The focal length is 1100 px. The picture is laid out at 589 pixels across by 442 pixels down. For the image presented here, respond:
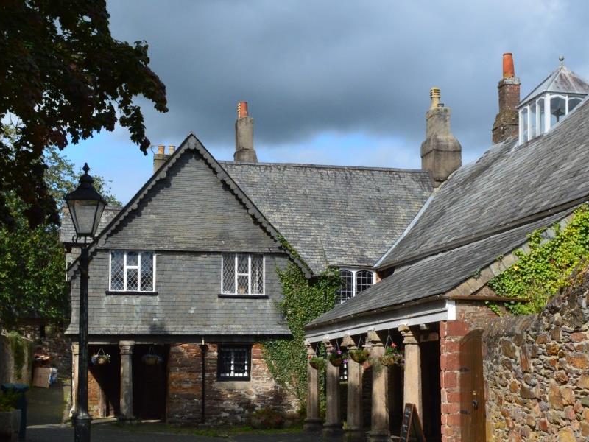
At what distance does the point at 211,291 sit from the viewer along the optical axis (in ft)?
108

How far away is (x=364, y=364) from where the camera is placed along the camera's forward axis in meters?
26.4

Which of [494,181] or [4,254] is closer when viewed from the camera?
[494,181]

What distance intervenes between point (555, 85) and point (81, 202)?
735 inches

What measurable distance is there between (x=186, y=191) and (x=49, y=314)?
19493mm

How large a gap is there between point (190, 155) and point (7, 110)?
771 inches

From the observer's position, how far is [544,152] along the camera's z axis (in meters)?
25.4

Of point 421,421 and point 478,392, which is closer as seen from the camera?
point 478,392

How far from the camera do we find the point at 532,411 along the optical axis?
13223 millimetres

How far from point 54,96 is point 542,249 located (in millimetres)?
8759

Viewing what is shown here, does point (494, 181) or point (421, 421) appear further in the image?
point (494, 181)

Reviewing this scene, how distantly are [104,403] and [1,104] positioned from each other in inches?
925

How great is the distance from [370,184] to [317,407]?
10.3 meters

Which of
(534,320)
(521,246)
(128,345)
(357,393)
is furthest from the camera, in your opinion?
(128,345)

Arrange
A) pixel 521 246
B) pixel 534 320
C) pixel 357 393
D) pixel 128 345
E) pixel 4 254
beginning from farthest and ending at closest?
pixel 4 254 → pixel 128 345 → pixel 357 393 → pixel 521 246 → pixel 534 320

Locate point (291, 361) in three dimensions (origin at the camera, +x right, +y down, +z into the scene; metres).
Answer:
(-0.07, 4.15, 32.49)

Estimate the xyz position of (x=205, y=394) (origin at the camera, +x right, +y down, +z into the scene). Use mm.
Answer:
(-2579, 5052, 32058)

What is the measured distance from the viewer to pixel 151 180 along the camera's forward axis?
108 feet

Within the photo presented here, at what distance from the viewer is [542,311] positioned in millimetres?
12939

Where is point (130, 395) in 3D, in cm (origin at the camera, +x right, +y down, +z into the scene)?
(-470, 502, 3168)

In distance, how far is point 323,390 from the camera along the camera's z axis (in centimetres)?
3058

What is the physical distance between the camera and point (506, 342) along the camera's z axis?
14.1m

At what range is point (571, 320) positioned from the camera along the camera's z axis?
39.3 feet
